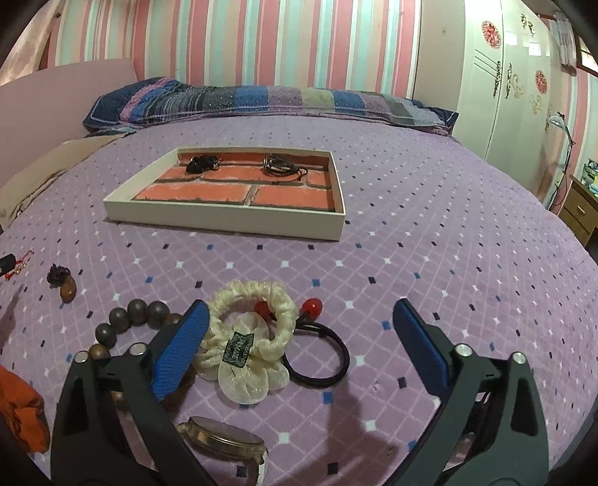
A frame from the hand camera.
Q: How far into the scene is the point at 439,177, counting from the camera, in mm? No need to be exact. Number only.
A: 485
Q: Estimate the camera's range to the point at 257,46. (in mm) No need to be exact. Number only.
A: 1232
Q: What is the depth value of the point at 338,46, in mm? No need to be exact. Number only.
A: 1264
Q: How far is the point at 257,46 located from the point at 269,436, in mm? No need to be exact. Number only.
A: 1909
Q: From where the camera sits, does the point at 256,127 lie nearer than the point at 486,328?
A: no
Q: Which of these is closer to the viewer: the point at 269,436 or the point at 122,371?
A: point at 122,371
